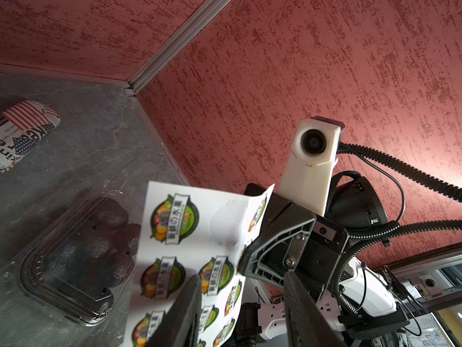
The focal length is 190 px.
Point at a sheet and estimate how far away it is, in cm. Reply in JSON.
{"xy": [184, 240], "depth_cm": 8.5}
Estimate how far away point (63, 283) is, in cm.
27.1
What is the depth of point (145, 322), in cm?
8.9
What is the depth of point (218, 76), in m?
0.663
